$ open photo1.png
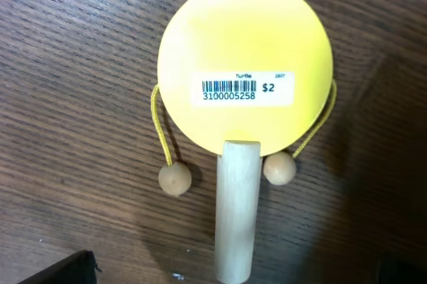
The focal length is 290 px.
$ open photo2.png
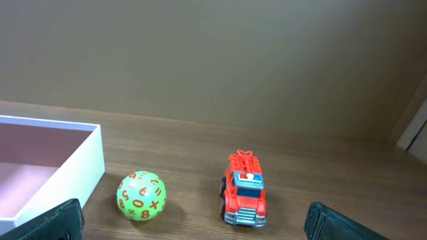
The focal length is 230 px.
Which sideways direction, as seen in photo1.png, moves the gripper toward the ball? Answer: right
